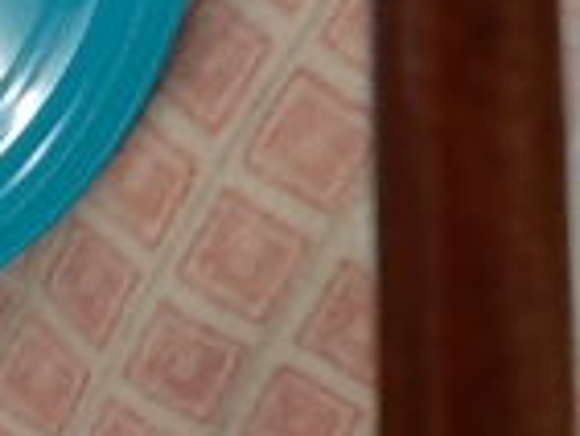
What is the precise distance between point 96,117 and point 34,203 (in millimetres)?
18

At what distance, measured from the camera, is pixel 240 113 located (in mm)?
205

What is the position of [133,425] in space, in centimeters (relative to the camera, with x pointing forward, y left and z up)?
(22.6, 2.8, -3.7)

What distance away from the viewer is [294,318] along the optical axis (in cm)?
21.3

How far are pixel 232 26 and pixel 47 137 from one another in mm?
35

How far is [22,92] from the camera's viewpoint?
0.687 feet

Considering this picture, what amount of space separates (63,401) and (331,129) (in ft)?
0.239

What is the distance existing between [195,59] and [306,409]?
64 mm

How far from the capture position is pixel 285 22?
20.2 centimetres

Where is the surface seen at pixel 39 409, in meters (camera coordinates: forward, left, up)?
(0.233, 0.046, -0.035)

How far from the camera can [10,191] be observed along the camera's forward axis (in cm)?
21.3

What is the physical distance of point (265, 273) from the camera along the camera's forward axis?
21.1 centimetres

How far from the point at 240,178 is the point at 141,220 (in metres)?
0.020

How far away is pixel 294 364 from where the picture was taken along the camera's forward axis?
217 millimetres

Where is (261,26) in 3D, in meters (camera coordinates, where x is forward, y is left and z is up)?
(0.204, 0.005, 0.031)

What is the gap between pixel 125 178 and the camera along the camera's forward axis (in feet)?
0.698

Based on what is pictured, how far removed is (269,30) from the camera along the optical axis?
203 mm

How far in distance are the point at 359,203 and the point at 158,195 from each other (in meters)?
0.034
